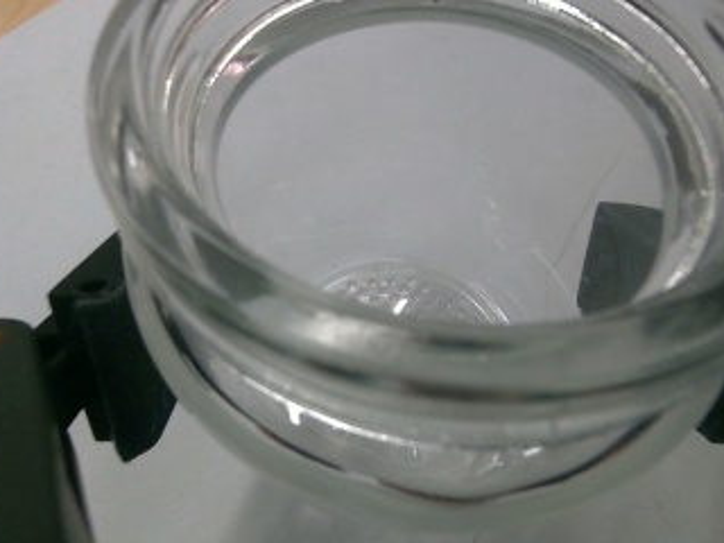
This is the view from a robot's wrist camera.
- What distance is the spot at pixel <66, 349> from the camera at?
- Seen from the camera, the spot at pixel <66, 349> lies at a depth of 76mm.
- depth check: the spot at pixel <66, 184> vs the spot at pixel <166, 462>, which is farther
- Of the spot at pixel <66, 184> and the spot at pixel <166, 462>, the one sitting further away is the spot at pixel <66, 184>.
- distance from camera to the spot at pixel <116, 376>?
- Measured from the camera, the spot at pixel <116, 376> is 77mm away.
